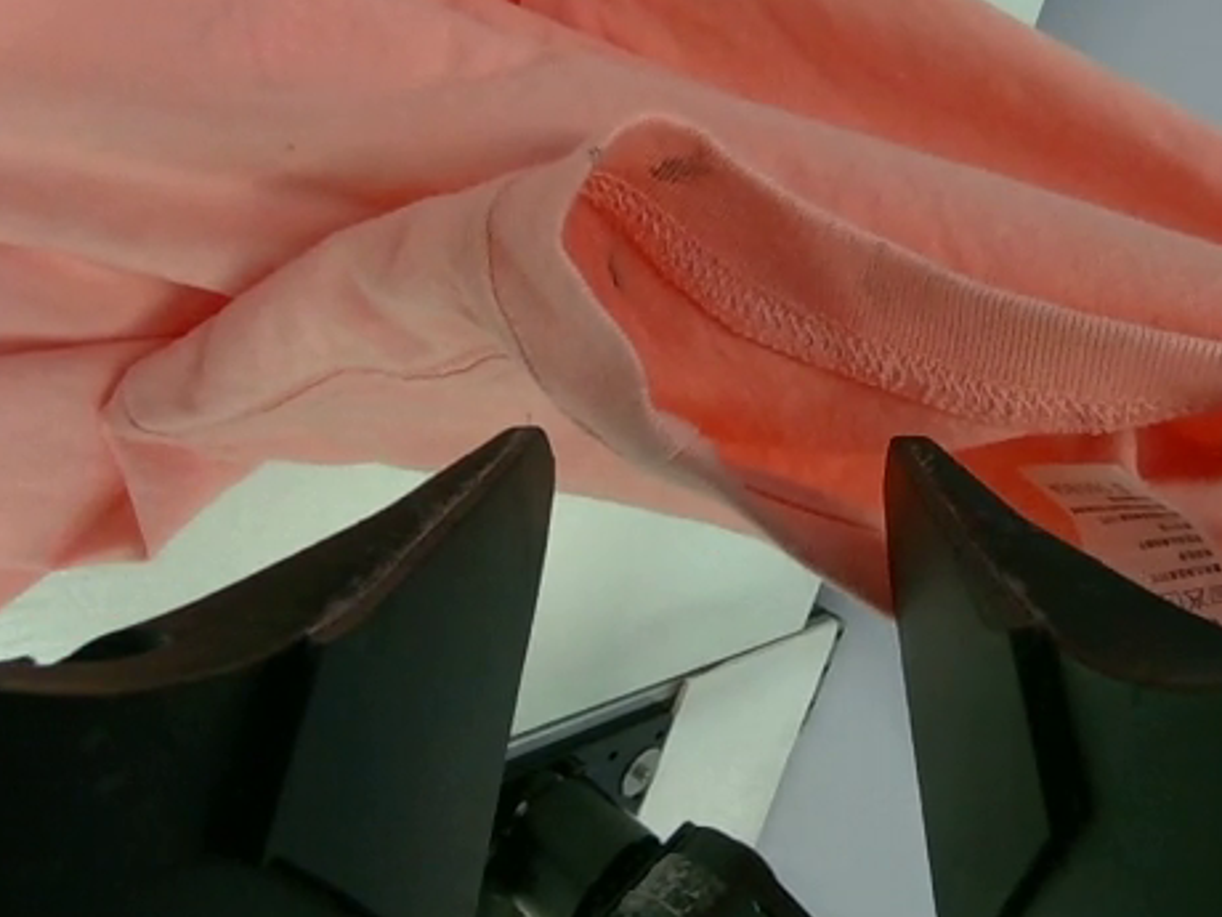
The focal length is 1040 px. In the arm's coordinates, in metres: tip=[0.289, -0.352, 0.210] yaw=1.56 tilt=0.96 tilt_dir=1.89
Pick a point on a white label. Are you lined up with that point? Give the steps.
White label: at (1130, 530)
Spot straight below the gripper: (435, 307)
Gap right in the picture ~ 0.037 m
Gap up in the picture ~ -0.016 m
Picture right, in the arm's axes = (cos(yaw), sin(yaw)) = (cos(1.56), sin(1.56)) = (0.011, 1.000)
Picture up, in the arm's axes = (-sin(yaw), cos(yaw)) = (-1.000, 0.011)
Move = gap right * picture right + gap up * picture up = 0.037 * (0.011, 1.000) + (-0.016) * (-1.000, 0.011) = (0.016, 0.037) m
New position = tip + move = (0.289, -0.352) + (0.016, 0.037) = (0.305, -0.315) m
Length of the move = sqrt(0.016**2 + 0.037**2) = 0.040 m
Lined up (within 0.02 m)? 0.040 >= 0.02, so no
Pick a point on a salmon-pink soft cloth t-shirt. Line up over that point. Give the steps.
Salmon-pink soft cloth t-shirt: at (410, 83)
Spot straight below the gripper: (435, 307)
Gap right in the picture ~ 0.038 m, after correcting for the viewing angle (in raw pixels, the point is left of the landing spot)
Gap up in the picture ~ 0.016 m
Picture right, in the arm's axes = (cos(yaw), sin(yaw)) = (cos(1.56), sin(1.56)) = (0.011, 1.000)
Picture up, in the arm's axes = (-sin(yaw), cos(yaw)) = (-1.000, 0.011)
Move = gap right * picture right + gap up * picture up = 0.038 * (0.011, 1.000) + 0.016 * (-1.000, 0.011) = (-0.016, 0.038) m
New position = tip + move = (0.289, -0.352) + (-0.016, 0.038) = (0.273, -0.314) m
Length of the move = sqrt((-0.016)**2 + 0.038**2) = 0.041 m
Lined up before the move (within 0.02 m)? 0.041 >= 0.02, so no
